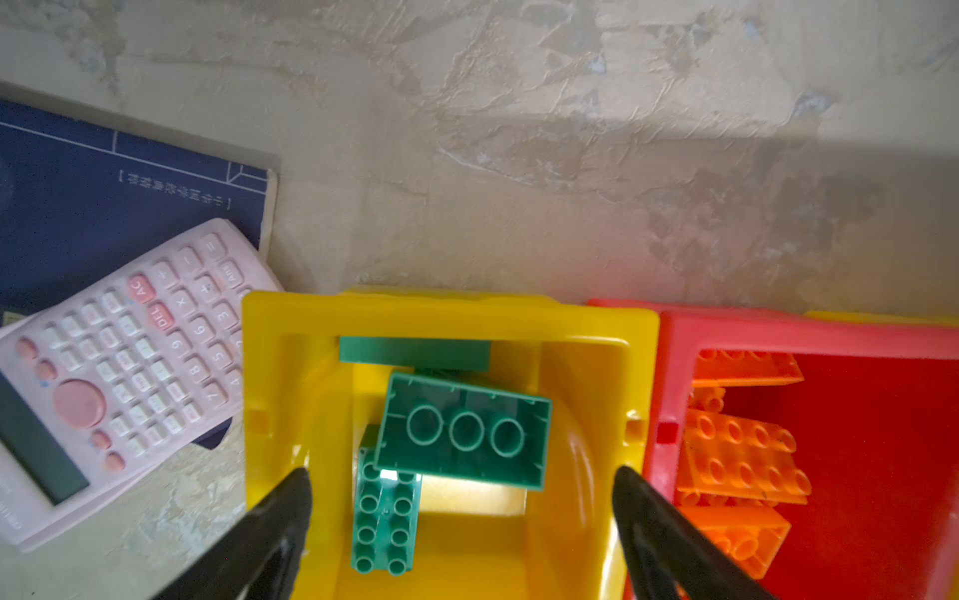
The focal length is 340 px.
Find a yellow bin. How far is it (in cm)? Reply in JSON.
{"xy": [504, 542], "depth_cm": 19.6}
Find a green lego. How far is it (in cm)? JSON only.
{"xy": [461, 430], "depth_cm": 14.0}
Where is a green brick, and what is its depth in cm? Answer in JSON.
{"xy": [457, 355], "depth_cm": 14.4}
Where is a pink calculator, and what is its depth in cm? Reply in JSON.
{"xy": [121, 367], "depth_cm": 14.8}
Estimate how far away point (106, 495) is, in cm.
15.3
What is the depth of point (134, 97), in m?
0.155
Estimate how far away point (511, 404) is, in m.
0.142
